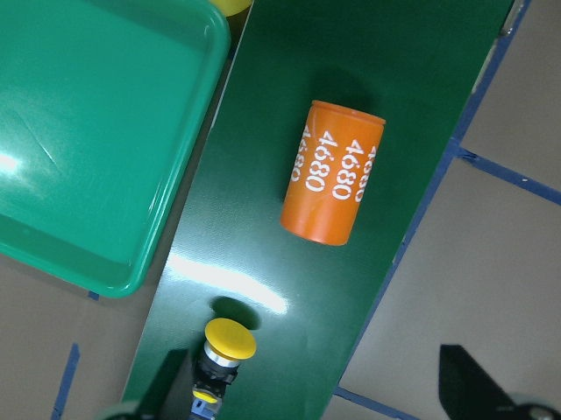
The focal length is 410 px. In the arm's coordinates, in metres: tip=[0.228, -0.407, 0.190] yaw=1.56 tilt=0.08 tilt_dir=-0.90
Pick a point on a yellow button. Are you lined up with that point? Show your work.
Yellow button: pixel (229, 336)
Going straight down, the gripper lands at: (310, 262)
Gap right in the image ≈ -0.057 m
Gap up in the image ≈ -0.051 m
Image right, in the arm's axes = (cos(yaw), sin(yaw)) = (cos(1.56), sin(1.56)) = (0.011, 1.000)
Image up, in the arm's axes = (-sin(yaw), cos(yaw)) = (-1.000, 0.011)
Move = gap right × image right + gap up × image up = -0.057 × (0.011, 1.000) + (-0.051) × (-1.000, 0.011) = (0.050, -0.058) m
Goal = tip + move = (0.228, -0.407) + (0.050, -0.058) = (0.278, -0.465) m
Length of the move = √(0.050² + (-0.058)²) = 0.077 m
Lined up (within 0.02 m)? 0.077 ≥ 0.02, so no
